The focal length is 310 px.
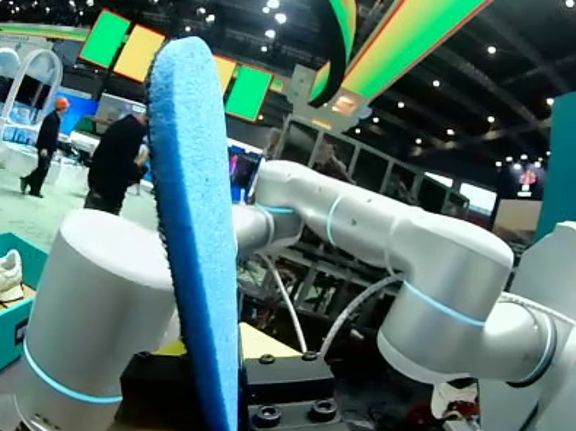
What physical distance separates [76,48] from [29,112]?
7.466ft

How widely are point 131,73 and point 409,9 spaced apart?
535.8cm

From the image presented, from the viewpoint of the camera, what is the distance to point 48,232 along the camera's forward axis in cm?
257.2

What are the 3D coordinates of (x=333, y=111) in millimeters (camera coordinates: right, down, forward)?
(986, -2158, 6170)

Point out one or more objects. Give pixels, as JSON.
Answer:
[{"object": "insole", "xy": [197, 243]}]

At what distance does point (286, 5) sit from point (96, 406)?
18.736ft

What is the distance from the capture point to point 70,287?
0.140 metres

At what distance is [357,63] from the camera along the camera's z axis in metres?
4.851

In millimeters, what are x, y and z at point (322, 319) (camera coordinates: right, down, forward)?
(321, 898, 2571)

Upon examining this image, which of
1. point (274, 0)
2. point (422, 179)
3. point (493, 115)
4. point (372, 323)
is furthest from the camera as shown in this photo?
point (493, 115)

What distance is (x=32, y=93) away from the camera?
371.5 cm

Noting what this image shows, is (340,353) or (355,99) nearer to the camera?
(340,353)

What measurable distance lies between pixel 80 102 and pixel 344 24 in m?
5.283

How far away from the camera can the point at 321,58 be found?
19.064 feet

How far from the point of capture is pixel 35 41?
3.571m

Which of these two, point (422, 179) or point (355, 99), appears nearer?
point (422, 179)

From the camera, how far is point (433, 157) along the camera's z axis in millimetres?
6439

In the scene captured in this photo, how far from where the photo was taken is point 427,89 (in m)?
5.467
